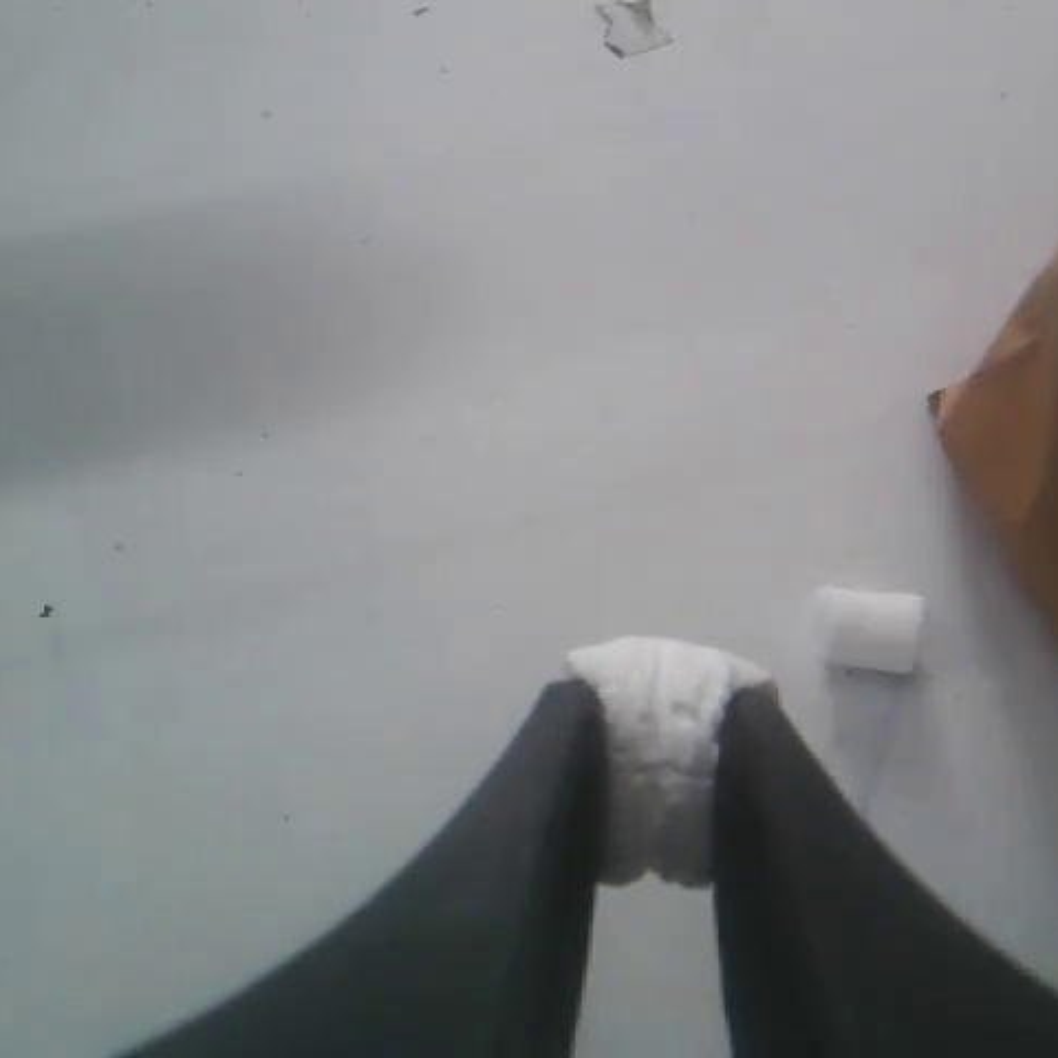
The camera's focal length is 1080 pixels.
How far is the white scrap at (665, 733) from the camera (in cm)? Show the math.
True size ≈ 2.6 cm
Opposite edges: (661, 877), (668, 639)
Size in the image = √((668 − 661)² + (877 − 639)²) = 238 px
Depth = focal length × true size / size in the image = 1080 × 2.6 / 238 = 11.8 cm
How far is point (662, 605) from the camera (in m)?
0.312
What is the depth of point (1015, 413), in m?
0.293
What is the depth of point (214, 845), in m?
0.286
